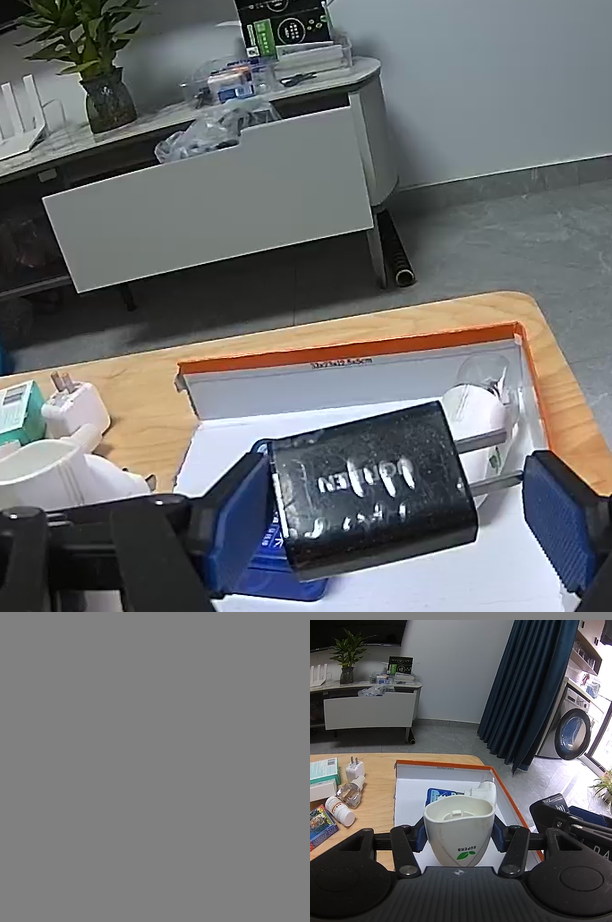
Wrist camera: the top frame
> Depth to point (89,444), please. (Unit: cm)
About 44.5cm
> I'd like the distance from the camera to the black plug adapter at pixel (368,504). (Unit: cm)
About 13.0cm
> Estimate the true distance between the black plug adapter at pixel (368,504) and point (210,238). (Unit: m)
About 1.134m
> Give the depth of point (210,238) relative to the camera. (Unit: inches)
About 48.6in
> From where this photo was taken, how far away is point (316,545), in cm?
About 12.6cm
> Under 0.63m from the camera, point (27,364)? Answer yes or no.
No
